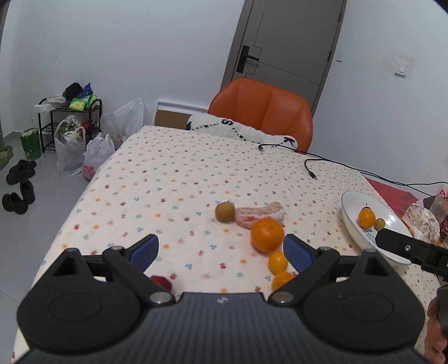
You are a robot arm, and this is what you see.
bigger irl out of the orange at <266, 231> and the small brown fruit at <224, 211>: the orange
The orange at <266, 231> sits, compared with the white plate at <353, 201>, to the left in the photo.
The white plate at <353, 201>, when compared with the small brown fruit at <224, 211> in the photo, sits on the right.
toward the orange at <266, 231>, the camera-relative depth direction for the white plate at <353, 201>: closer
